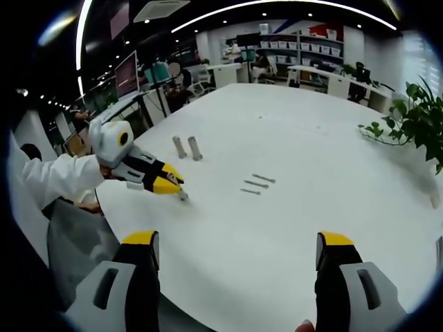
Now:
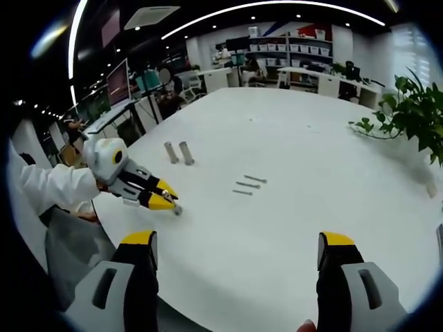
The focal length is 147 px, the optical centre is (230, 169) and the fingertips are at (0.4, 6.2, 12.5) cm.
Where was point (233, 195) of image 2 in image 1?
[241, 194]
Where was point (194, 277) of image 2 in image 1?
[196, 270]
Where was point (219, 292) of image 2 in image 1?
[220, 287]
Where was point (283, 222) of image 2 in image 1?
[289, 223]
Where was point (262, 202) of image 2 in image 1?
[269, 201]
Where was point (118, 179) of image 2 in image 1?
[122, 163]
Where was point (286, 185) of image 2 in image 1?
[294, 185]
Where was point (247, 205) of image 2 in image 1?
[254, 203]
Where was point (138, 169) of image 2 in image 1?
[143, 154]
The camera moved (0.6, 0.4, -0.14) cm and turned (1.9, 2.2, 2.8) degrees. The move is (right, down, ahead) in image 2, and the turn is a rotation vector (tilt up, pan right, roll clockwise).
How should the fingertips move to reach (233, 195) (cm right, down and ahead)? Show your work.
Match in image 1: (241, 194)
Lens distortion: small
Corrected for the turn = (241, 194) rotated by (-1.9, -2.2, -2.8) degrees = (237, 199)
Shift in x = 237 - 233 = 4 px, too small to triangulate
Estimated depth ≈ 29.2 cm
Right of the camera ≈ 0.7 cm
Down from the camera ≈ 5.4 cm
From the fingertips = (right, down, depth) - fingertips = (0.7, 5.4, 29.2) - (0.4, 6.2, 12.5) = (0.3, -0.8, 16.7) cm
Between the fingers? no
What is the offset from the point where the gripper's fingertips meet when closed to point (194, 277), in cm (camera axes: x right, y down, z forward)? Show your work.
Match in image 1: (196, 270)
Lens distortion: too large to triangulate
Estimated depth ≈ 18.0 cm
Right of the camera ≈ -5.7 cm
Down from the camera ≈ 17.0 cm
From the fingertips = (right, down, depth) - fingertips = (-5.7, 17.0, 18.0) - (0.4, 6.2, 12.5) = (-6.1, 10.8, 5.5) cm
Between the fingers? no
